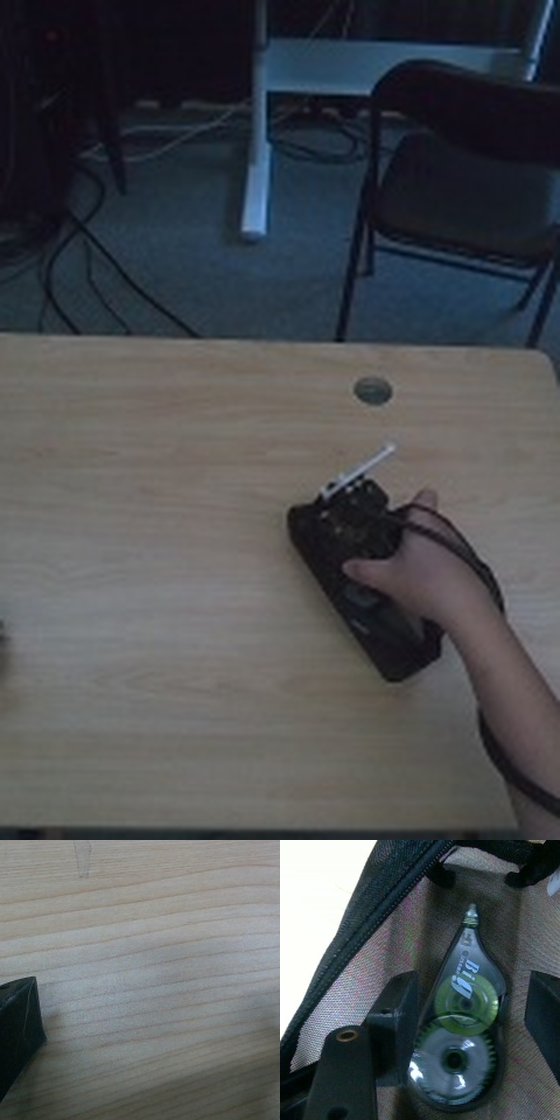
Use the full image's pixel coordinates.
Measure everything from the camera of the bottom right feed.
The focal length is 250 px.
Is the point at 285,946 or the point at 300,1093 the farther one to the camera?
the point at 285,946

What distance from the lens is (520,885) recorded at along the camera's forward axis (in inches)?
5.39

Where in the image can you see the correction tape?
(457, 1033)

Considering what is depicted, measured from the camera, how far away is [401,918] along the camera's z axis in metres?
0.142

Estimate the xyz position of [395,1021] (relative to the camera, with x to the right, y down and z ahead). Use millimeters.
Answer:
(-6, 11, 71)

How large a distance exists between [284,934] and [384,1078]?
111 mm

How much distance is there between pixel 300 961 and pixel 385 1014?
9.5 cm

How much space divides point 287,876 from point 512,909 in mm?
128

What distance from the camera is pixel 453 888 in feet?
0.461

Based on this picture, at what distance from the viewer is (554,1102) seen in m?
0.127

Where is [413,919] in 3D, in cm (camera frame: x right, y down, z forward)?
(-0.3, -3.3, 14.1)

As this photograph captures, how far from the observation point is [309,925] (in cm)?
14.7

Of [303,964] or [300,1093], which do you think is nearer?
[300,1093]

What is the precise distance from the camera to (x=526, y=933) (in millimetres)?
135

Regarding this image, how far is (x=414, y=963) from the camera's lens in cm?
13.9

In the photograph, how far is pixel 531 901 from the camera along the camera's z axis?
0.136 meters
